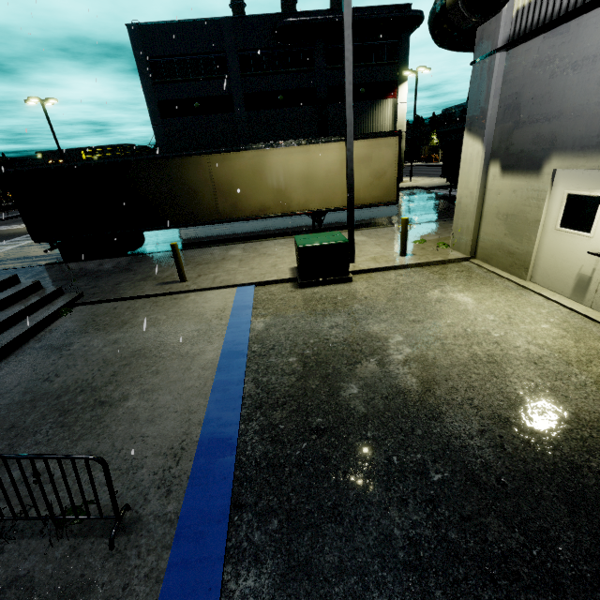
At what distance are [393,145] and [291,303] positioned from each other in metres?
8.81

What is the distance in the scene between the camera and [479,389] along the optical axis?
4242mm

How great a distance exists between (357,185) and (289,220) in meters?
6.90

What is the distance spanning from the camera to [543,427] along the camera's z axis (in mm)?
3600

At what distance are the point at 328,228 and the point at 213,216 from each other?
19.7ft

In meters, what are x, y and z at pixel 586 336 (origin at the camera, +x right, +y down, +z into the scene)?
(4.91, 0.62, 5.14)

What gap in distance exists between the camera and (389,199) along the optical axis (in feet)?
42.5

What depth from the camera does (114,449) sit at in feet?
12.5

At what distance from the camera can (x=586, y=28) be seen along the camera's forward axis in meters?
5.25

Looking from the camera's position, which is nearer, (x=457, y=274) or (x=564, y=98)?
(x=564, y=98)

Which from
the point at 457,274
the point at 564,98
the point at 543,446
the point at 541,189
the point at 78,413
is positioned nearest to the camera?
the point at 543,446

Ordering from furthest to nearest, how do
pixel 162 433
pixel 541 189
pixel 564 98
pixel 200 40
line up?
1. pixel 200 40
2. pixel 541 189
3. pixel 564 98
4. pixel 162 433

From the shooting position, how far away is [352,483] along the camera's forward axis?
10.5ft

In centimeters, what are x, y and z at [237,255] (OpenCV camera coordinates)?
(-236, -169, 1138)

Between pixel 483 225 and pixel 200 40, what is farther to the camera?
pixel 200 40

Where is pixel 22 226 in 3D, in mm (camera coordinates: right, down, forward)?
(-26967, -7164, 29203)

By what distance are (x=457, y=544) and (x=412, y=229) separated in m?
11.8

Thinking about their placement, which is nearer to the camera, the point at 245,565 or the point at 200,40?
the point at 245,565

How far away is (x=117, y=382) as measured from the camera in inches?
200

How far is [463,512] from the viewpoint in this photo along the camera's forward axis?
9.31ft

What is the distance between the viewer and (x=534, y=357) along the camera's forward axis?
15.6 feet

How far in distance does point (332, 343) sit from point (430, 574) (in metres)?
3.51

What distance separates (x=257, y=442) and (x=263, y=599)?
59.4 inches
